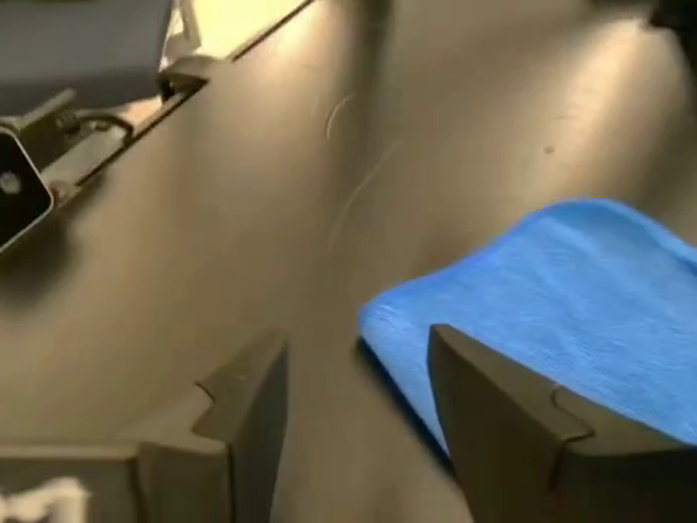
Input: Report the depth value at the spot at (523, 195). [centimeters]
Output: about 22.8 cm
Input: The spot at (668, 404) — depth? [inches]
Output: about 6.3 in
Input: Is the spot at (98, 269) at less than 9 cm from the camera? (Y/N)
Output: N
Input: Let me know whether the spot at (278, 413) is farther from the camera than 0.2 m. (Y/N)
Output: N
